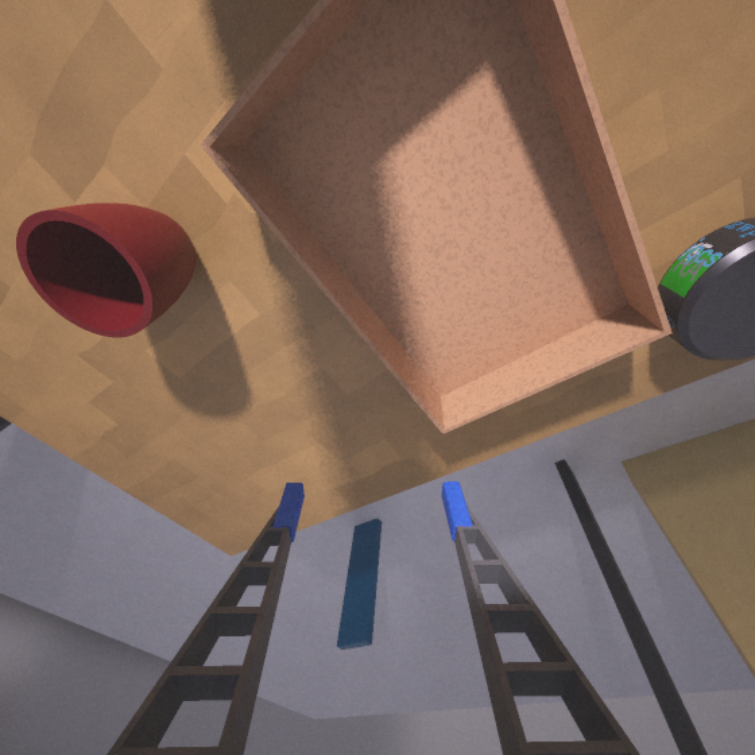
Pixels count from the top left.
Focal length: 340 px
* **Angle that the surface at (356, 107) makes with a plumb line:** 90 degrees
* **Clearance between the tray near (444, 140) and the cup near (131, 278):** 6.1 cm
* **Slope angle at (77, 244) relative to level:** 84 degrees
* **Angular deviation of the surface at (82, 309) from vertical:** 1 degree
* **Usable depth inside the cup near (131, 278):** 6.7 cm
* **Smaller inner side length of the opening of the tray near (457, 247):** 15.2 cm
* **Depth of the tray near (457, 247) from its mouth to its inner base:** 4.2 cm
